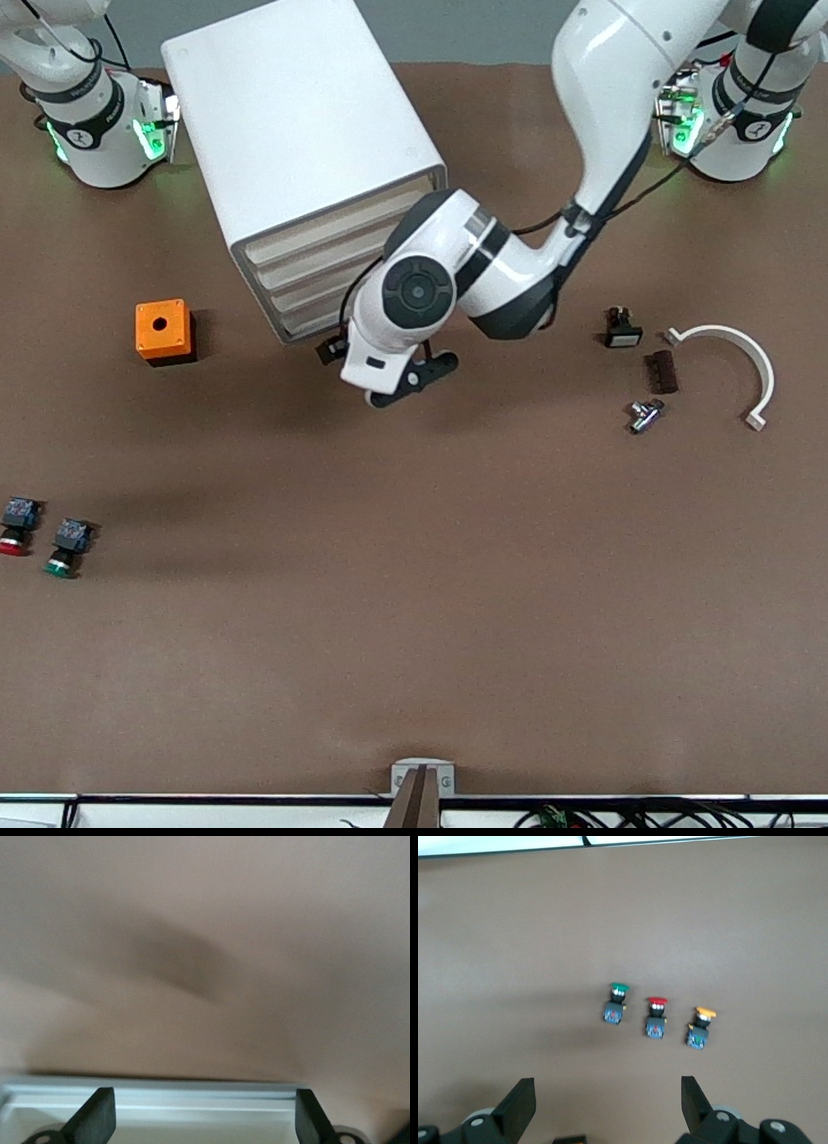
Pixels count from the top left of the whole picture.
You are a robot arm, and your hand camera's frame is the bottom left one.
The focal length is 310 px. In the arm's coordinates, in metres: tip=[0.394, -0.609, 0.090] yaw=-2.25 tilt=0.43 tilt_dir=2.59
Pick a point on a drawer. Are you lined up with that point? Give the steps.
Drawer: at (146, 1126)
Going straight down, the gripper lands at: (204, 1006)
Error right in the picture ≈ -0.058 m
Error up in the picture ≈ -0.108 m
Picture right, in the arm's axes = (cos(yaw), sin(yaw)) = (cos(-2.25), sin(-2.25)) = (-0.628, -0.778)
Picture up, in the arm's axes = (-sin(yaw), cos(yaw)) = (0.778, -0.628)
Move = error right × picture right + error up × picture up = -0.058 × (-0.628, -0.778) + (-0.108) × (0.778, -0.628) = (-0.048, 0.113) m
Target = tip + move = (0.394, -0.609) + (-0.048, 0.113) = (0.346, -0.496) m
Length of the move = √((-0.048)² + 0.113²) = 0.123 m
Lined up (within 0.02 m)? 0.123 ≥ 0.02, so no
